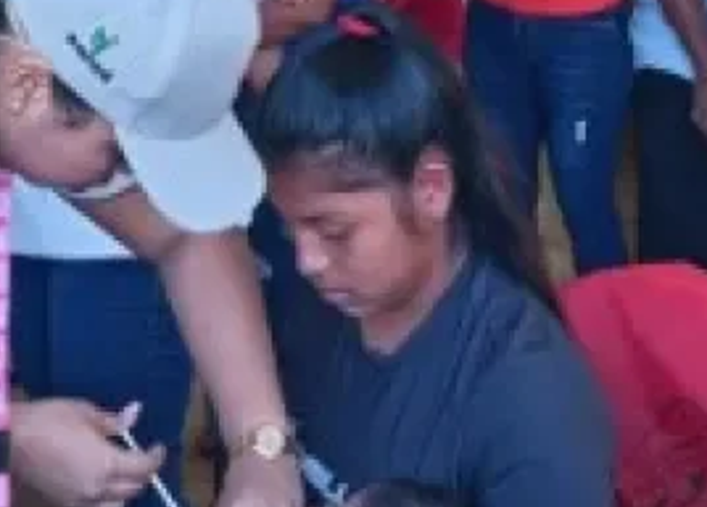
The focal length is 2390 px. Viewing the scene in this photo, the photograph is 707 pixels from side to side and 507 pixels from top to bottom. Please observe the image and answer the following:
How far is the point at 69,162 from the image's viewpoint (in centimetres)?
174

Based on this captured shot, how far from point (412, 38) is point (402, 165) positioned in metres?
0.15

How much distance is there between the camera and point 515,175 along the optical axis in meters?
2.21

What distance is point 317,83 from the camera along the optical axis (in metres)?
2.11

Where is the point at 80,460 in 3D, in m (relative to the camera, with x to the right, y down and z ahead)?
(-0.23, 0.18, 2.02)

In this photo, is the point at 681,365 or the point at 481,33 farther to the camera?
the point at 481,33

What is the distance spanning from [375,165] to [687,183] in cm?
257

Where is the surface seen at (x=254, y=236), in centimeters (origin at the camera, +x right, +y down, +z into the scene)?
(-14, -2, 344)

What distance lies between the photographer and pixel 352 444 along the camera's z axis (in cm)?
214

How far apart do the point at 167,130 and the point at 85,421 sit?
0.40 m

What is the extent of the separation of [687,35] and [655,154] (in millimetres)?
248

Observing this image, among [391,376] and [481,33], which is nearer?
[391,376]

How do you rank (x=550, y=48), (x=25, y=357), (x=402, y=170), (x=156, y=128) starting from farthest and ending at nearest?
(x=550, y=48), (x=25, y=357), (x=402, y=170), (x=156, y=128)

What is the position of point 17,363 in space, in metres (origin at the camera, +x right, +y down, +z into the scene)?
(-0.38, 0.12, 2.71)

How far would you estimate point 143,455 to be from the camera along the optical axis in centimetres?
203

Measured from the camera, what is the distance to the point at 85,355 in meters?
2.68

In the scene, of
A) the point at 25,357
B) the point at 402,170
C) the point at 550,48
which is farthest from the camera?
the point at 550,48

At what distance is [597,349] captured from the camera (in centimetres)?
226

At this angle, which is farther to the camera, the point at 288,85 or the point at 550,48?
the point at 550,48

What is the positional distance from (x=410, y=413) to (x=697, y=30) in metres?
2.50

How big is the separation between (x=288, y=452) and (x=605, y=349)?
0.35m

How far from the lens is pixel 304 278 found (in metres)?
2.21

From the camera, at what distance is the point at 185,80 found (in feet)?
5.57
